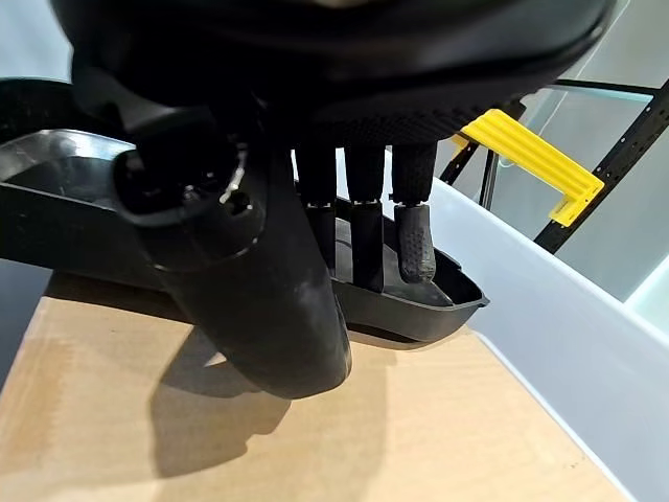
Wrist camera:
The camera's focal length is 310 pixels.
Prompt: Need to know the nearer one: the surface at <390, 128> or the surface at <317, 240>.
Response: The surface at <390, 128>.

Prompt: How much distance separates the camera from the surface at <268, 343>?
Response: Roughly 5.8 centimeters.

Prompt: Check whether the distance from the camera to the surface at <188, 271> is below 13 centimeters. Return a boolean.
Response: True

Prompt: Has the surface at <417, 178> got more than 9.1 centimeters of space between it and the camera? Return a boolean.
Response: True

